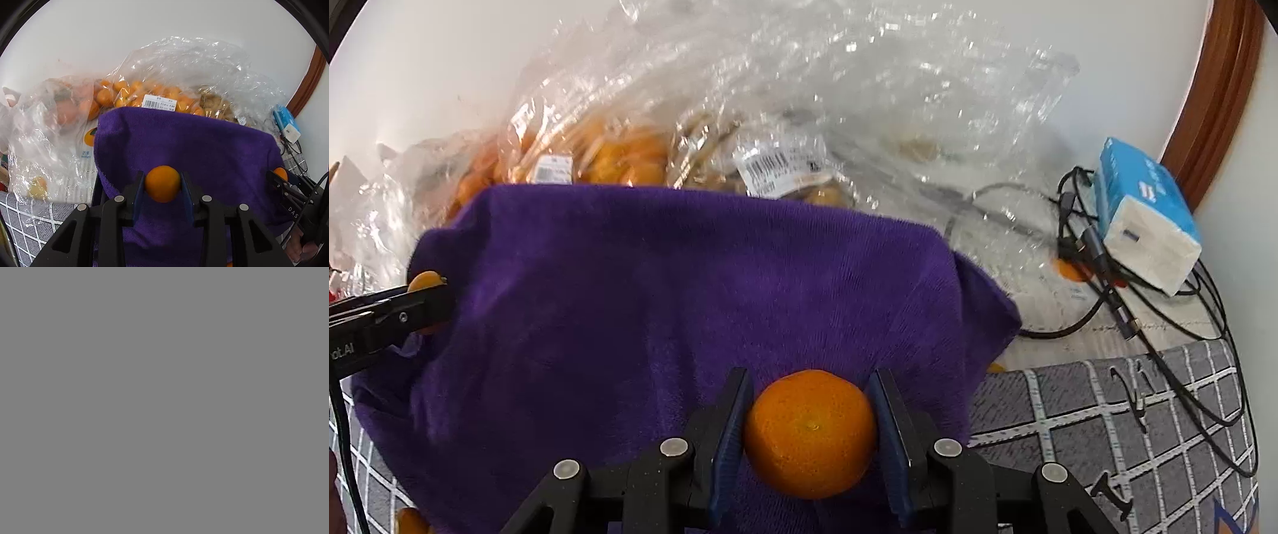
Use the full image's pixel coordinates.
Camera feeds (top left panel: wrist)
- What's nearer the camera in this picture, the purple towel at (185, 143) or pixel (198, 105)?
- The purple towel at (185, 143) is closer to the camera.
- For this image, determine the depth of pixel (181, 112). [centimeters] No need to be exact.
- Close to 21cm.
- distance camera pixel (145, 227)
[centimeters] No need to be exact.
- Estimated at 12cm.
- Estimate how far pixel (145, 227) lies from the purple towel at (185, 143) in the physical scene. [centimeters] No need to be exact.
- Estimated: 13cm.
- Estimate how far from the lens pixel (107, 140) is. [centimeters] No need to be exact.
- Its depth is about 14cm.
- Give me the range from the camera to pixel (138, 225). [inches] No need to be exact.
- Maybe 5in.
